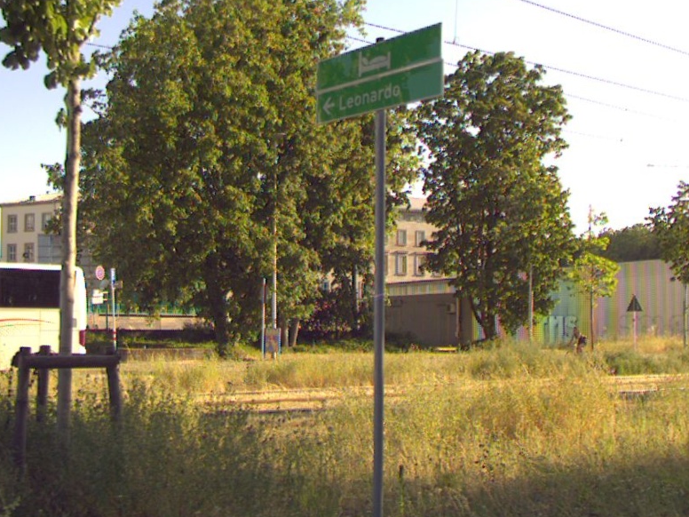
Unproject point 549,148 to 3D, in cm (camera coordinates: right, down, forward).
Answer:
(1126, -584, 5146)

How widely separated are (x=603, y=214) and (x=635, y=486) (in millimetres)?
46342

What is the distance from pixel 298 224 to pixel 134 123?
1347 centimetres

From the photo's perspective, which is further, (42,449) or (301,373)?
(301,373)

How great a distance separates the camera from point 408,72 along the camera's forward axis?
17.3 feet

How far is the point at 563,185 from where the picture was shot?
85.9ft

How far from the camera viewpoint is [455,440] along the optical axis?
8243mm

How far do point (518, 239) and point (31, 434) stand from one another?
21.2 meters

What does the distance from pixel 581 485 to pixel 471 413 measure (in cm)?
280

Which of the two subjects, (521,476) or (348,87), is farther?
(521,476)

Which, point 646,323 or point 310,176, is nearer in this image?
point 310,176

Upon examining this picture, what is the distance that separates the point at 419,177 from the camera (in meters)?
55.7

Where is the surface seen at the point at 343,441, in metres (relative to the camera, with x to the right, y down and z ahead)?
(-0.03, 1.78, 8.82)

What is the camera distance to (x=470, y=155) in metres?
48.3

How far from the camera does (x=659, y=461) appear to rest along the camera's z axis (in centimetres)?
802

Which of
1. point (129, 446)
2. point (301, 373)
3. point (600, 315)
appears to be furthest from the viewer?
point (600, 315)

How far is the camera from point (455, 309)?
5622 centimetres

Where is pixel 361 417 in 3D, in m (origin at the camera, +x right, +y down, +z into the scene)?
(0.17, 1.62, 9.29)

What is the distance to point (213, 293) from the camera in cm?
3521

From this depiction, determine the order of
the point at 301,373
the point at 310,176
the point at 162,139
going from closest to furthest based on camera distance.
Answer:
the point at 301,373, the point at 162,139, the point at 310,176

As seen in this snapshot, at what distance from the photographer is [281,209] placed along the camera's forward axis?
4020 centimetres

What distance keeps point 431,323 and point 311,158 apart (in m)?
24.1

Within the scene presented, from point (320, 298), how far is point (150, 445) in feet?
139
